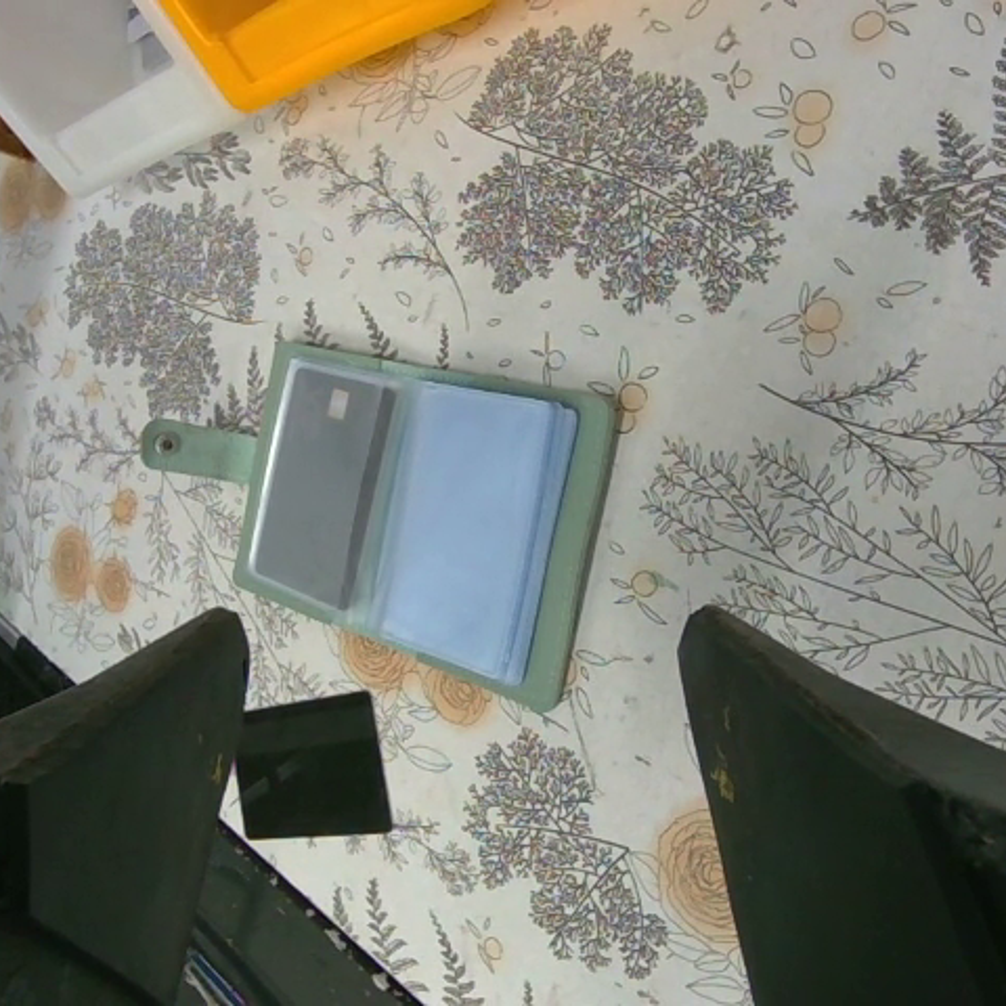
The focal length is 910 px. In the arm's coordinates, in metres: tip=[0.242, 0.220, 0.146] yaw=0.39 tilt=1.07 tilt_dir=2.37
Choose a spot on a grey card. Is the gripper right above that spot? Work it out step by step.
Grey card: pixel (332, 420)
Spot straight below the gripper: (759, 597)
Error right in the image ≈ -0.159 m
Error up in the image ≈ 0.068 m
Image right, in the arm's axes = (cos(yaw), sin(yaw)) = (cos(0.39), sin(0.39)) = (0.925, 0.380)
Image up, in the arm's axes = (-sin(yaw), cos(yaw)) = (-0.380, 0.925)
Move = error right * image right + error up * image up = -0.159 * (0.925, 0.380) + 0.068 * (-0.380, 0.925) = (-0.173, 0.002) m
Target = tip + move = (0.242, 0.220) + (-0.173, 0.002) = (0.069, 0.222) m
Length of the move = sqrt((-0.173)^2 + 0.002^2) = 0.173 m
Lined up (within 0.02 m)? 0.173 >= 0.02, so no
